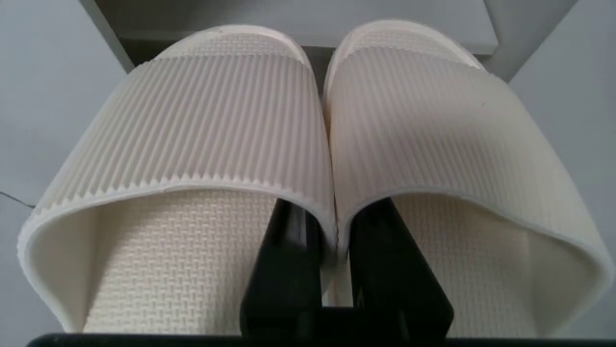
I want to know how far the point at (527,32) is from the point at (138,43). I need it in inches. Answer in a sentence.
The actual distance between the point at (527,32) and the point at (138,43) is close to 11.0 in.

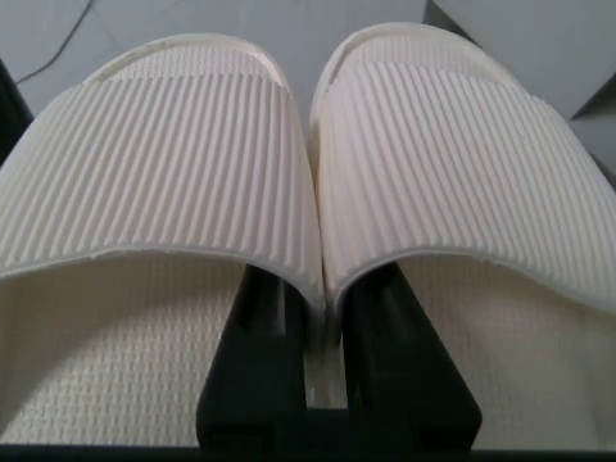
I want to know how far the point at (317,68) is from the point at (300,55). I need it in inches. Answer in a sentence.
The actual distance between the point at (317,68) and the point at (300,55) is close to 1.6 in.

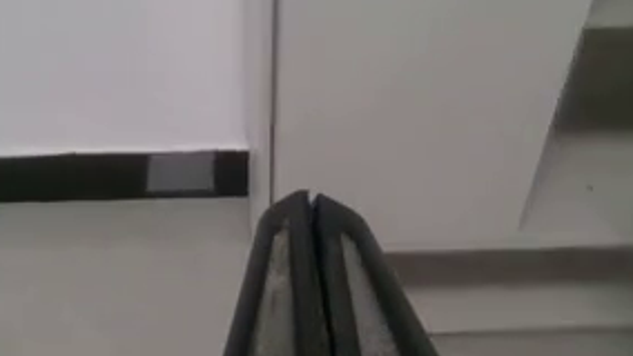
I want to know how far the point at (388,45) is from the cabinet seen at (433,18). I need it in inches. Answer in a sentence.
The actual distance between the point at (388,45) and the cabinet seen at (433,18) is close to 1.6 in.

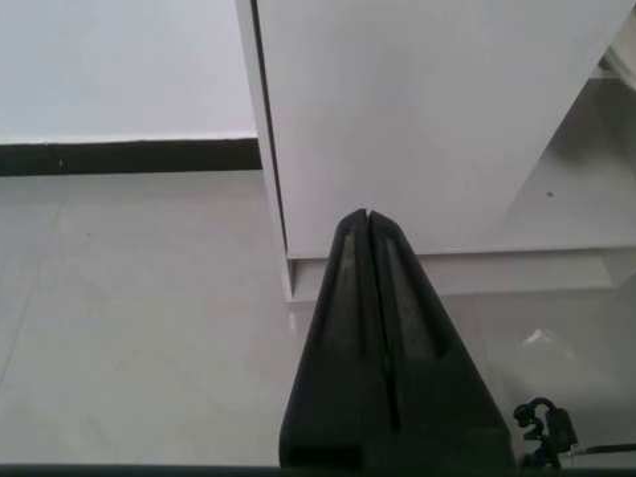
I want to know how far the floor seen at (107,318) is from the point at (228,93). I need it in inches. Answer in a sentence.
The actual distance between the floor seen at (107,318) and the point at (228,93) is close to 15.4 in.

